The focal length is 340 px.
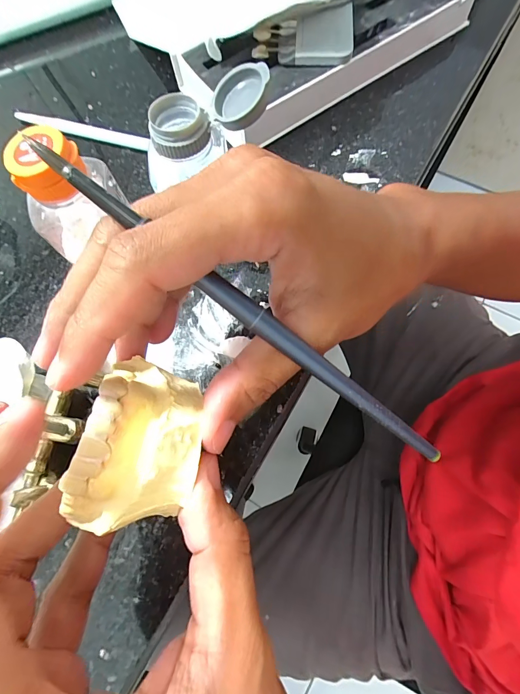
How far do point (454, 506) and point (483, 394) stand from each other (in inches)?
4.88

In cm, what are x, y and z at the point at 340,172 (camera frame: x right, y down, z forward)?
(5.3, -11.6, 22.7)

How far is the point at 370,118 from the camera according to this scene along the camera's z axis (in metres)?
0.240

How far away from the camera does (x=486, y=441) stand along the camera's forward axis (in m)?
0.318

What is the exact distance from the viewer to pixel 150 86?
262 millimetres

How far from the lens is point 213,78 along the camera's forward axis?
22.8 centimetres

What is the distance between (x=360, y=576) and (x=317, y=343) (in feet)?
1.171

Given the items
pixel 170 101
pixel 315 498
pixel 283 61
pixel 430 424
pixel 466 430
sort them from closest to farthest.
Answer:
pixel 170 101 → pixel 283 61 → pixel 466 430 → pixel 430 424 → pixel 315 498

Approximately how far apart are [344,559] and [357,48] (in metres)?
0.458

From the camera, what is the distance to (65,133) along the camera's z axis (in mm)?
252

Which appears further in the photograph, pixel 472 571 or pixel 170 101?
pixel 472 571

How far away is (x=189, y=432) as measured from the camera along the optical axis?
0.113 meters

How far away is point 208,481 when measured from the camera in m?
0.112

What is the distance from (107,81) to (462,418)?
0.438 metres

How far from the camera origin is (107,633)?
0.157m

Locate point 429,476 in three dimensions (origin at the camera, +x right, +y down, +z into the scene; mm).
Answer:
(164, 126, 335)

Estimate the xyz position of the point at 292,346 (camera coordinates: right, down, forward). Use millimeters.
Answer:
(11, 0, 116)

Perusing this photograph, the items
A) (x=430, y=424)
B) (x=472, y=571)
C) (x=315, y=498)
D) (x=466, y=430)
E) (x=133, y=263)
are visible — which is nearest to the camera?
(x=133, y=263)

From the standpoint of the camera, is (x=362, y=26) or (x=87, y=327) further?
(x=362, y=26)

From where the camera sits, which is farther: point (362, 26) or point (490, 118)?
point (490, 118)

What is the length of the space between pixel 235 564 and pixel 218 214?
10.2cm

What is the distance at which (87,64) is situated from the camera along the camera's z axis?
0.274m

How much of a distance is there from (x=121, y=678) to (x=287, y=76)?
13.38 inches
